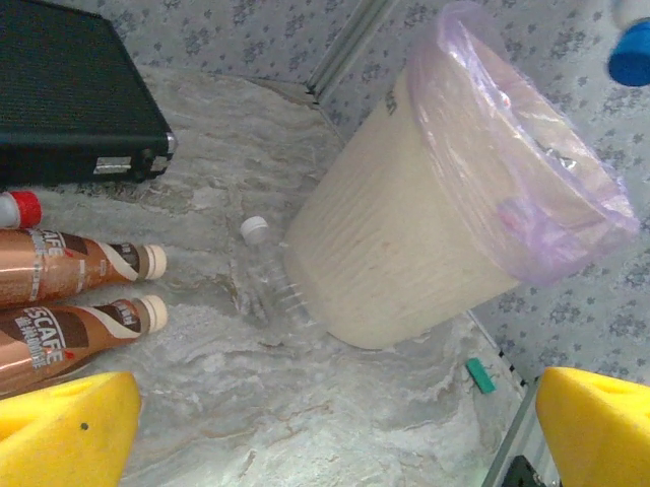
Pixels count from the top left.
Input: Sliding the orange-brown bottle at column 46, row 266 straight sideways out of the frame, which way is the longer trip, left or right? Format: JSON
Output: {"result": "right"}
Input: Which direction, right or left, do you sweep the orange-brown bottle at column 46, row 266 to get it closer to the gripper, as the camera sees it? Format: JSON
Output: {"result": "right"}
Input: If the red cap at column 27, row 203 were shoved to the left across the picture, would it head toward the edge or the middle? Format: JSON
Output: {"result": "the edge"}
